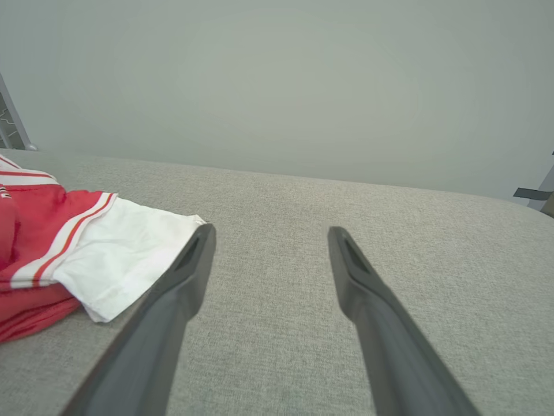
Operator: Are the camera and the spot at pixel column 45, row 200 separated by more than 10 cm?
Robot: yes
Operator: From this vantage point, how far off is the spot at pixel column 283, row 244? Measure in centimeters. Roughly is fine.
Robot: around 26 cm
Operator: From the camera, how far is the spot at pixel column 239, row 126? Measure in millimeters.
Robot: around 572 mm
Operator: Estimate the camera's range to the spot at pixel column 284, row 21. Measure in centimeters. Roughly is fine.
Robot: around 46 cm
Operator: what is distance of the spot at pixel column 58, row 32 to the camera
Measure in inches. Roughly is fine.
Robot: around 21 in
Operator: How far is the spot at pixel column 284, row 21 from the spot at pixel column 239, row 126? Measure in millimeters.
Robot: around 201 mm
